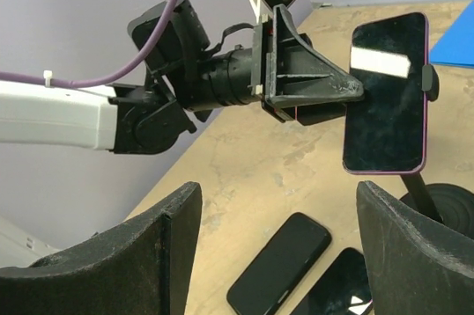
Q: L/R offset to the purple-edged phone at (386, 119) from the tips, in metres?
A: The arm's lateral step to align the jaws with the purple-edged phone at (386, 119) is 0.089 m right.
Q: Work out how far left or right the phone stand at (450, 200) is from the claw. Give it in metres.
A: The side offset from the fingertips to the phone stand at (450, 200) works out to 0.188 m right.
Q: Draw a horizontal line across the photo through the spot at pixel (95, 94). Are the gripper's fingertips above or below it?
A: The gripper's fingertips appear below the spot at pixel (95, 94) in the photo.
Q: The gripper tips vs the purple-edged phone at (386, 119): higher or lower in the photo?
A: The gripper tips are lower in the photo.
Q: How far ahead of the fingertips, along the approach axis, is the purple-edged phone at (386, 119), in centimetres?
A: Ignoring sideways offset, the purple-edged phone at (386, 119) is ahead of the fingertips along the gripper's pointing direction by 13.9 cm.
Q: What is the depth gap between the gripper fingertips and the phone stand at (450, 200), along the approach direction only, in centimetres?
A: The fingertips would draw even with the phone stand at (450, 200) after a forward move of 13.9 cm.
